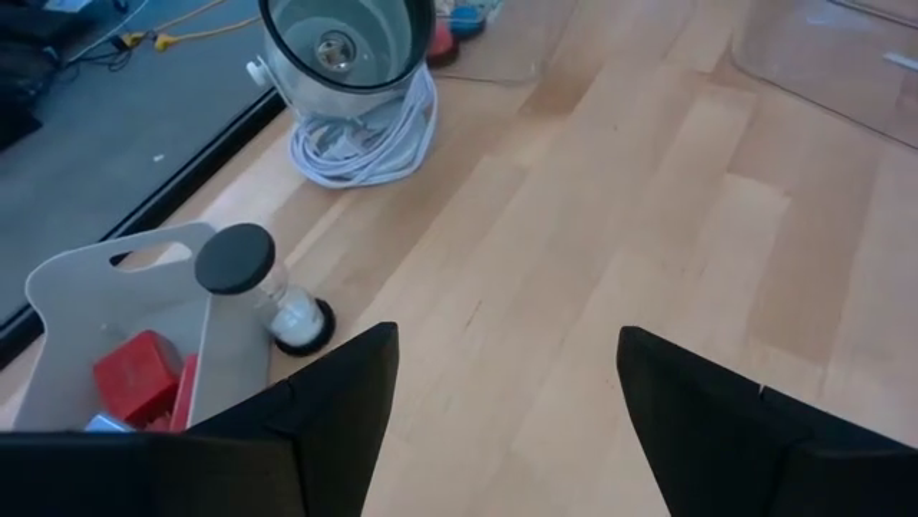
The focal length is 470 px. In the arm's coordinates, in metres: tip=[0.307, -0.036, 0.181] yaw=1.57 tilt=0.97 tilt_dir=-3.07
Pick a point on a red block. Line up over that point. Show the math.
Red block: at (135, 372)
Spot straight below the gripper: (520, 489)
Gap right in the picture ≈ -0.256 m
Gap up in the picture ≈ 0.075 m
Picture right, in the arm's axes = (cos(yaw), sin(yaw)) = (cos(1.57), sin(1.57)) = (0.001, 1.000)
Picture up, in the arm's axes = (-sin(yaw), cos(yaw)) = (-1.000, 0.001)
Move = gap right × picture right + gap up × picture up = -0.256 × (0.001, 1.000) + 0.075 × (-1.000, 0.001) = (-0.075, -0.256) m
New position = tip + move = (0.307, -0.036) + (-0.075, -0.256) = (0.232, -0.292) m
Distance to move = √((-0.075)² + (-0.256)²) = 0.267 m
Already lined up (within 0.02 m)? 0.267 ≥ 0.02, so no
